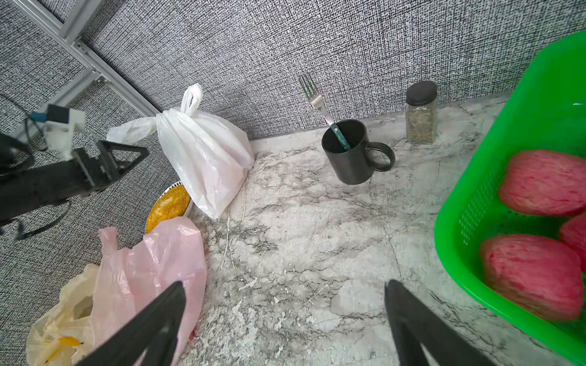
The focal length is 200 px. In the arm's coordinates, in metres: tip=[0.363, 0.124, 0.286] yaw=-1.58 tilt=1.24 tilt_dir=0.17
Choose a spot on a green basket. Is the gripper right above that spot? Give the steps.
Green basket: at (471, 217)
Going straight down, the gripper lands at: (380, 346)
Offset right in the image ~ 0.151 m
Offset up in the image ~ 0.111 m
Image right, in the arm's axes = (cos(yaw), sin(yaw)) = (cos(-1.58), sin(-1.58)) = (-0.009, -1.000)
Image up, in the arm's axes = (-sin(yaw), cos(yaw)) = (1.000, -0.009)
Move = offset right * image right + offset up * image up = 0.151 * (-0.009, -1.000) + 0.111 * (1.000, -0.009) = (0.110, -0.152) m
New position = tip + move = (0.363, 0.124) + (0.110, -0.152) = (0.473, -0.028) m
Length of the move = sqrt(0.110**2 + (-0.152)**2) = 0.188 m
Lined up (within 0.02 m)? 0.188 >= 0.02, so no
